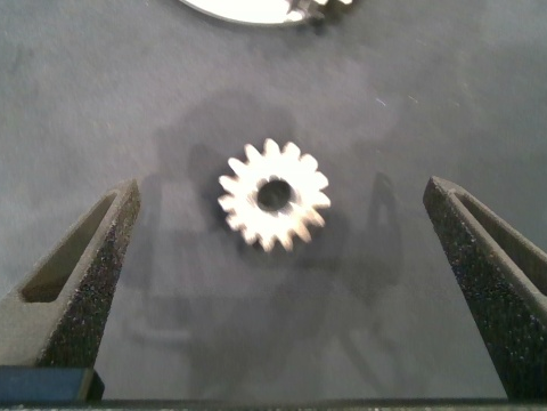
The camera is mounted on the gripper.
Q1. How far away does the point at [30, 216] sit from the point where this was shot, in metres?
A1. 0.164m

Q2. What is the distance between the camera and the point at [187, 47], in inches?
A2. 6.1in

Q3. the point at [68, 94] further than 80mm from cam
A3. yes

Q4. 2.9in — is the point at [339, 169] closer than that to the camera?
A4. no

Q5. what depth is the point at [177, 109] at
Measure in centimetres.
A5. 16.0cm

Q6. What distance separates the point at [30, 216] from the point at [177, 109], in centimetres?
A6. 8.6cm

